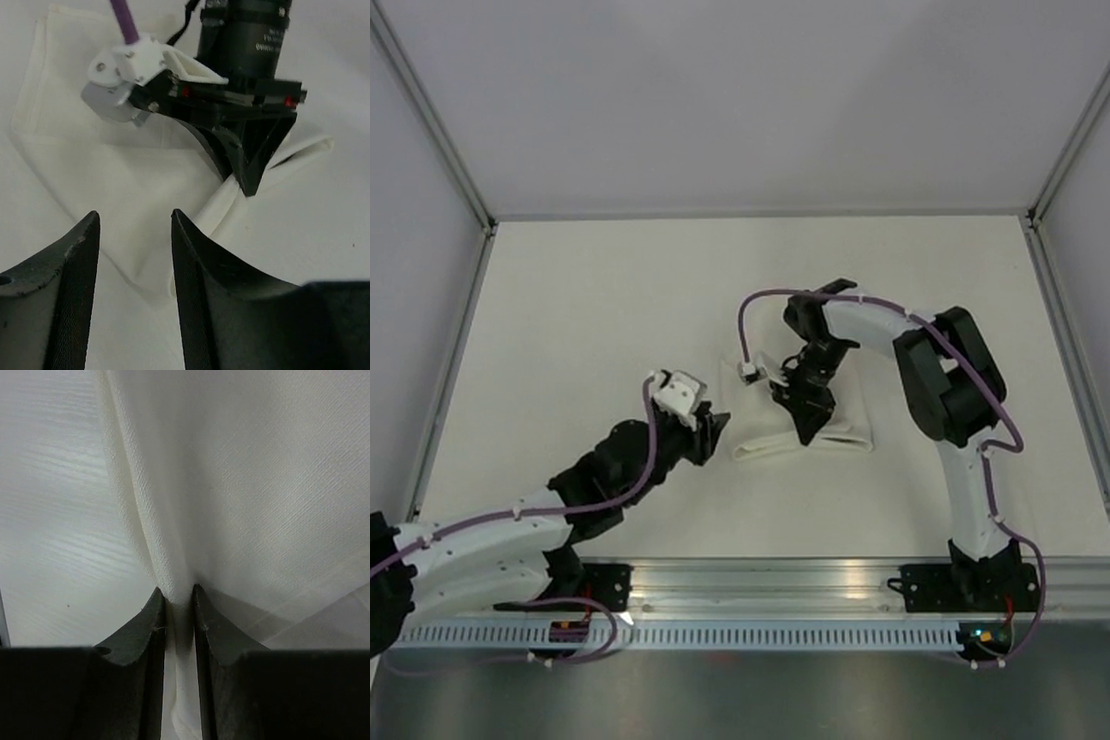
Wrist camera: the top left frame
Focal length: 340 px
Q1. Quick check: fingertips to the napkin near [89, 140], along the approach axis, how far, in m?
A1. about 0.158 m

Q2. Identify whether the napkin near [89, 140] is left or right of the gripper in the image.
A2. left

